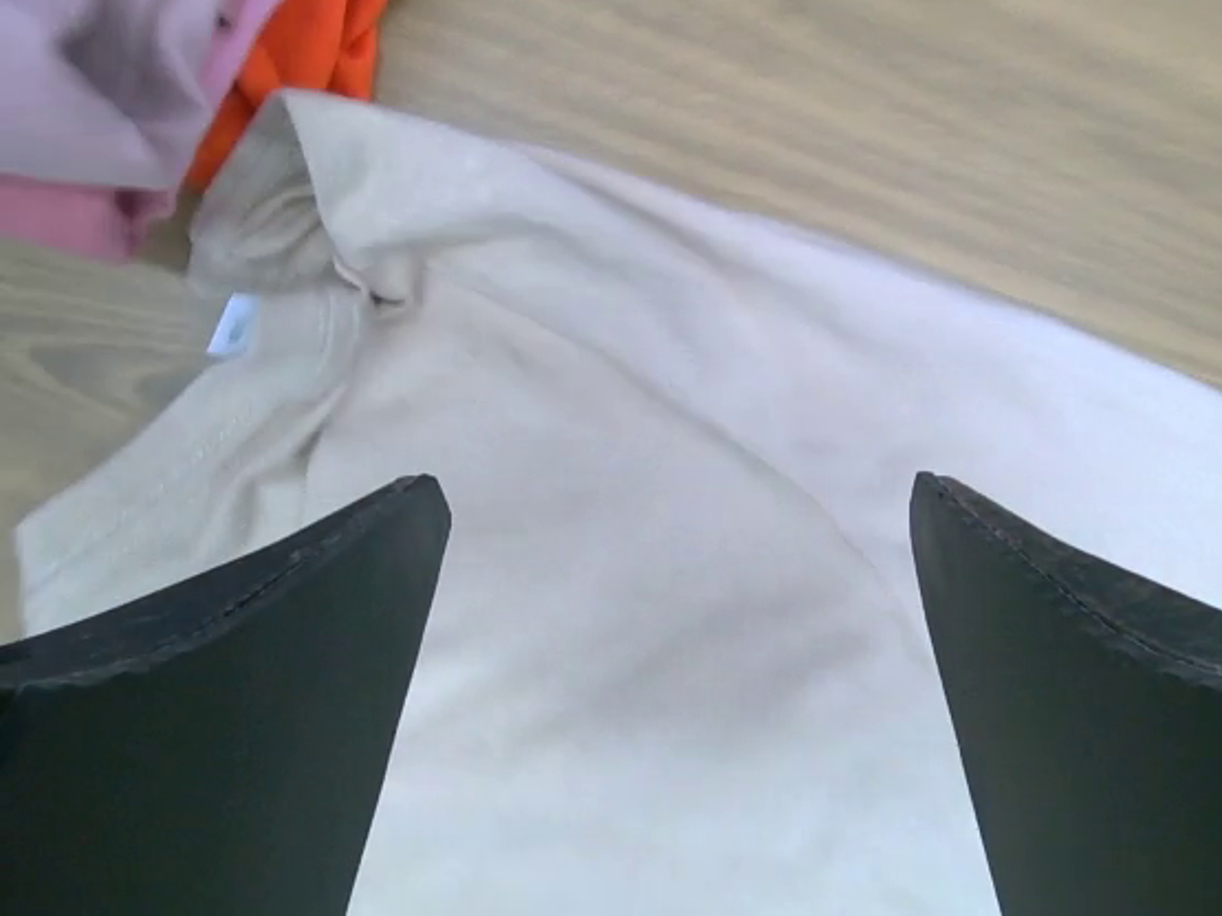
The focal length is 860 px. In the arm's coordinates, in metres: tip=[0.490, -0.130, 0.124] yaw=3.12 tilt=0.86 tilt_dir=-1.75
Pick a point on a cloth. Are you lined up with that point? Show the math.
Cloth: pixel (677, 404)
Where the gripper would land if it went straight down: (621, 437)
Gap right in the image ≈ 0.017 m
Gap up in the image ≈ 0.010 m
Image right, in the arm's axes = (cos(yaw), sin(yaw)) = (cos(3.12), sin(3.12)) = (-1.000, 0.022)
Image up, in the arm's axes = (-sin(yaw), cos(yaw)) = (-0.022, -1.000)
Move = gap right × image right + gap up × image up = 0.017 × (-1.000, 0.022) + 0.010 × (-0.022, -1.000) = (-0.017, -0.010) m
Goal = tip + move = (0.490, -0.130) + (-0.017, -0.010) = (0.473, -0.140) m
Length of the move = √((-0.017)² + (-0.010)²) = 0.01972 m
Lined up (within 0.02 m)? 0.01972 < 0.02, so yes
